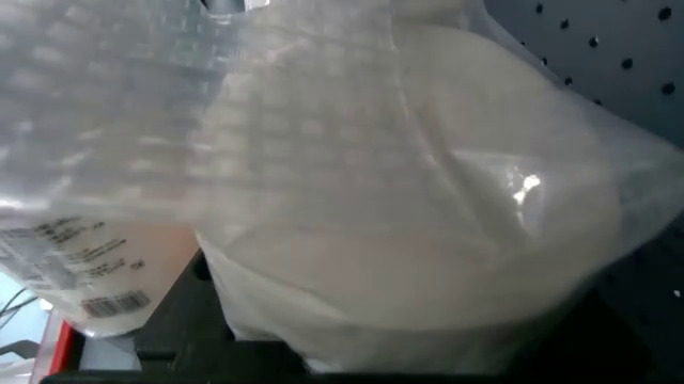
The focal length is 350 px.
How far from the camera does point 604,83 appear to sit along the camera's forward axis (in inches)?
8.50

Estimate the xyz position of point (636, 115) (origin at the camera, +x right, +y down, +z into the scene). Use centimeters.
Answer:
(17.1, -4.5, 19.9)

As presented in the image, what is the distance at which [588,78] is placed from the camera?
22.5cm

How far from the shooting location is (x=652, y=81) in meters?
0.191

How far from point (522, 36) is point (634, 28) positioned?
0.287 ft

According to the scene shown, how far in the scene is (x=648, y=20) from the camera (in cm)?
19.1

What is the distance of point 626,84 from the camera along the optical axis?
0.203 meters

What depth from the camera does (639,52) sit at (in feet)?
0.644

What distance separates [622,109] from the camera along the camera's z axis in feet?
0.677

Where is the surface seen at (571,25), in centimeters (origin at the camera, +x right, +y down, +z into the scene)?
(15.9, -11.5, 23.6)

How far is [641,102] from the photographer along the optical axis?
19.6 cm

